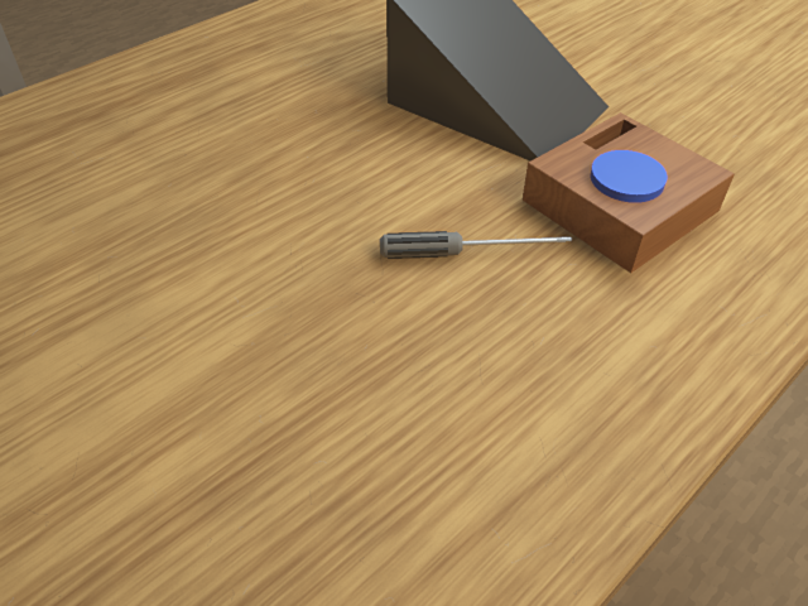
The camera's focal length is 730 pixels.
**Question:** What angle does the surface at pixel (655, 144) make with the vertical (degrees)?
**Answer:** 90

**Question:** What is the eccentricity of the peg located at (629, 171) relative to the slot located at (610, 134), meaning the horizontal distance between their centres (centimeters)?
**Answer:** 5

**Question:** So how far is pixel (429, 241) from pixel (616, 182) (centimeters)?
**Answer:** 13

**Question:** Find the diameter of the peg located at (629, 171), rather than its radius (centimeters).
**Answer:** 5

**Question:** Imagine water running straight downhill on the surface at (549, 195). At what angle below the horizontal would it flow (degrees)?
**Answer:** 90

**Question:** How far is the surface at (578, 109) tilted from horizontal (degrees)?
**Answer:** 32

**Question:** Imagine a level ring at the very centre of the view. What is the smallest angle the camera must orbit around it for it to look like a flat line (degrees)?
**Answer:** 47

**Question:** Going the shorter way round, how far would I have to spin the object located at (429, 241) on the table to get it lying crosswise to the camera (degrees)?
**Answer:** 3

